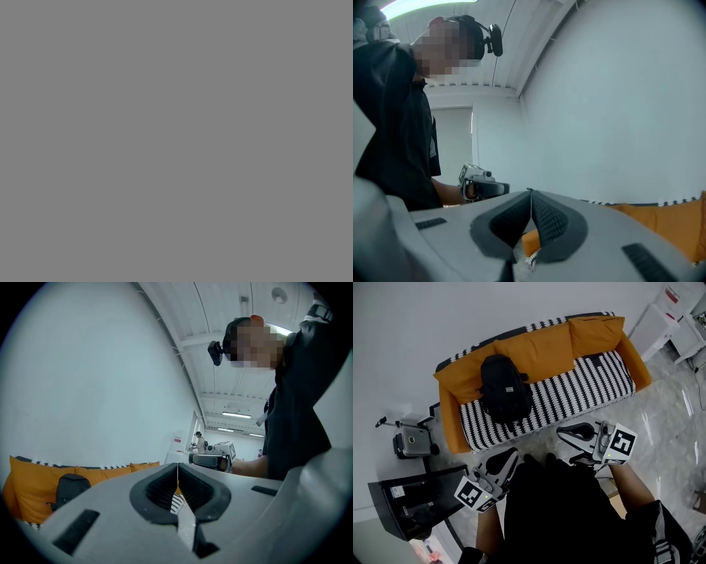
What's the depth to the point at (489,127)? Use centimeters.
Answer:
about 164 cm
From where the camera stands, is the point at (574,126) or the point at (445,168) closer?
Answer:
the point at (574,126)
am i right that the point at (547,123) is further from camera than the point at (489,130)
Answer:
no
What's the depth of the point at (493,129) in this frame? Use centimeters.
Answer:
about 165 cm
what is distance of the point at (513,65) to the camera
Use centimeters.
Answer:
about 150 cm
